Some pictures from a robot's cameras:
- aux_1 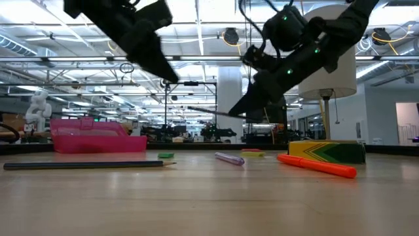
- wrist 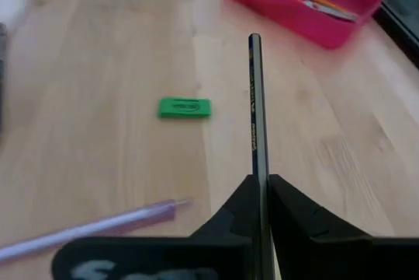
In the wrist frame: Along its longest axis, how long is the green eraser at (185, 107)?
About 4.7 cm
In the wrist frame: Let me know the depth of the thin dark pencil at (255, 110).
About 12.4 cm
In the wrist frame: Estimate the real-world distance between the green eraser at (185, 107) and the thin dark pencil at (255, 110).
About 12.3 cm
